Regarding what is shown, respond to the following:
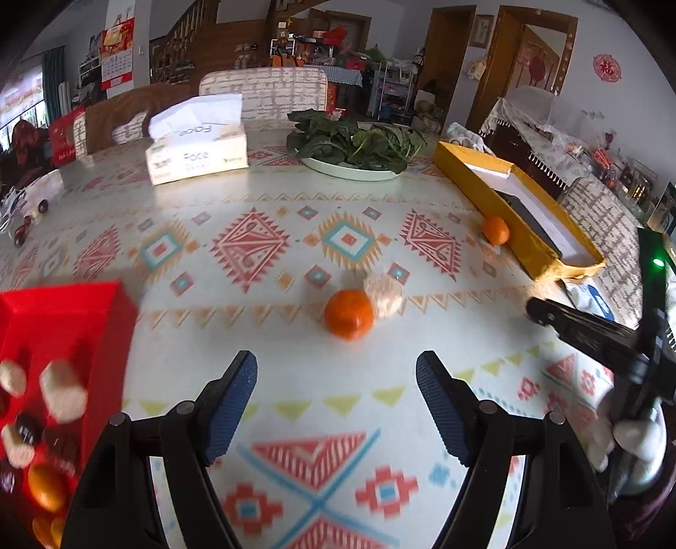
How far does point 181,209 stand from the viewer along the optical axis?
0.819 ft

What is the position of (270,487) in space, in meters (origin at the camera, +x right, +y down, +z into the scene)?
(-0.037, 0.112, 0.108)

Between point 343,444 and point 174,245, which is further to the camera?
point 174,245

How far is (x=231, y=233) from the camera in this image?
232 mm

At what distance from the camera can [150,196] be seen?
26.3 cm

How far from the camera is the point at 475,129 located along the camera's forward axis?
2.040 meters

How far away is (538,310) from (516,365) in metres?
0.061

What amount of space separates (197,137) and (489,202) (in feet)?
1.325

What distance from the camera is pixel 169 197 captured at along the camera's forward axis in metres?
0.264

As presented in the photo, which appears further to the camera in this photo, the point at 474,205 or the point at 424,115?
the point at 424,115

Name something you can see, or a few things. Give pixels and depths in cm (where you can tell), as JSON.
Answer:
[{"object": "yellow box", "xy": [507, 211], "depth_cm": 27.4}, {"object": "tissue box", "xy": [197, 146], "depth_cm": 26.1}, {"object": "red tray", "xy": [64, 313]}]

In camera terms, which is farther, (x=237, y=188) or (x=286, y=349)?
(x=237, y=188)

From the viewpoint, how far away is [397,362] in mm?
170

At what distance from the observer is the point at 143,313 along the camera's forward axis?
0.163 metres

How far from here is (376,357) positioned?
17.2 cm

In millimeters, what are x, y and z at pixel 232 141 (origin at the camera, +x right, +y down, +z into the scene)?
(-134, -184, 277)

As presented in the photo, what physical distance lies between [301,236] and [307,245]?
14mm

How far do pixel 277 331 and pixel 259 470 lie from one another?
0.094 meters
